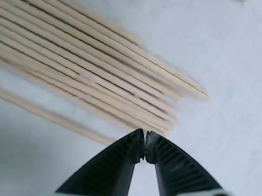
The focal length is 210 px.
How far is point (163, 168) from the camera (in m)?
0.098
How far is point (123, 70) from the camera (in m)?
0.182
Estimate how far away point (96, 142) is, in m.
0.197
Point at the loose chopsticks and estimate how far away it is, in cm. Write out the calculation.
Position in the image: (93, 72)
Opposite edges: (78, 98), (113, 24)
Span in pixels = √((113 − 78)² + (98 − 24)²) = 82 px
True span ≈ 6.9 cm
Depth = focal length × true span / span in pixels = 210 × 6.9 / 82 = 17.7 cm
